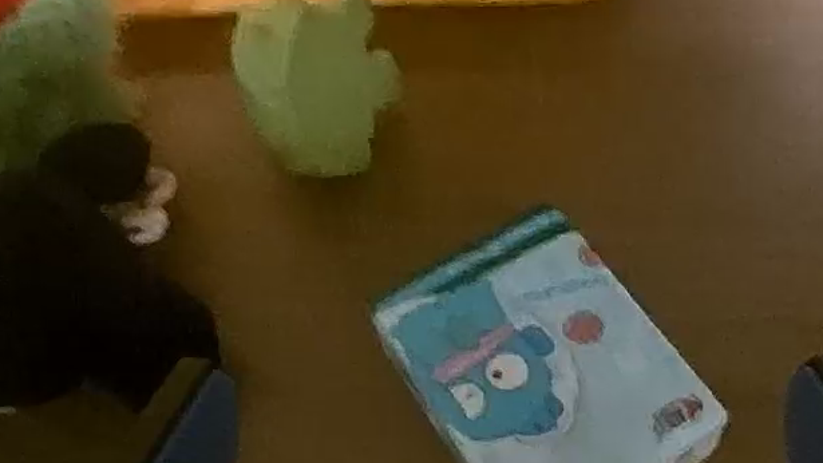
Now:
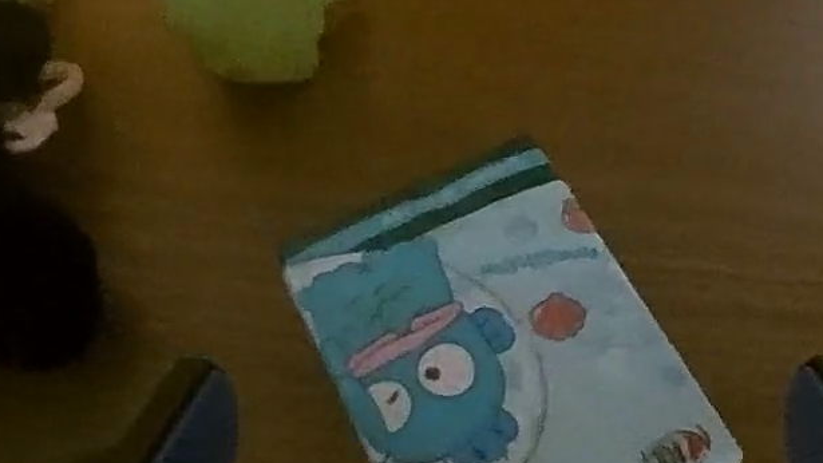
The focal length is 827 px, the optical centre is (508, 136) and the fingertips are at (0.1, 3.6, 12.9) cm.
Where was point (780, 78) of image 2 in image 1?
[746, 136]
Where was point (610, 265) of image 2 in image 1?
[618, 288]
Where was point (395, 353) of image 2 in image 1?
[468, 363]
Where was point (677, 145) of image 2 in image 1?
[664, 197]
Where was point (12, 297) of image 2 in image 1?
[154, 354]
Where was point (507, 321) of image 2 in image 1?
[547, 334]
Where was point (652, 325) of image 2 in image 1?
[652, 327]
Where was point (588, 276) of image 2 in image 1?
[602, 297]
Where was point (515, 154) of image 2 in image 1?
[539, 214]
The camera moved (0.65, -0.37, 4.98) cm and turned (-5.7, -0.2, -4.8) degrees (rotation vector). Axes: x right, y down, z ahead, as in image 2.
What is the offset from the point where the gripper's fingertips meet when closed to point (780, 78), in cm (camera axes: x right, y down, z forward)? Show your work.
In image 1: (746, 136)
Lens distortion: too large to triangulate
Estimated depth ≈ 19.7 cm
Right of the camera ≈ 6.8 cm
Down from the camera ≈ -1.4 cm
Offset = (right, down, depth) − fingertips = (6.8, -1.4, 19.7) − (0.1, 3.6, 12.9) = (6.7, -5.0, 6.8) cm
Would the fingertips close on that exact spot? no
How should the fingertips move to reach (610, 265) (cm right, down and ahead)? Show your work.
In image 1: (618, 288)
Lens distortion: small
Without the rotation = (618, 288) rotated by (5.7, 0.2, 4.8) degrees = (610, 213)
Disparity in y = 213 − 265 = -52 px
Pixels from centre = 213 − 136 = 77 px
Depth = (focal length × move down − pixels from centre × move ahead) / disparity = (827 × (-0.37) − 77 × 4.98) / (-52) = (-305.99 − 383.46) / (-52) = -689.45 / (-52) = 13.3 cm
Right of the camera = (x − centre x) × depth / focal length = (610 − 508) × 13.3 / 827 = 1.6 cm
Down from the camera = (y − centre y) × depth / focal length = (265 − 136) × 13.3 / 827 = 2.1 cm
Offset = (right, down, depth) − fingertips = (1.6, 2.1, 13.3) − (0.1, 3.6, 12.9) = (1.5, -1.5, 0.4) cm
Would the fingertips close on that exact spot? maybe
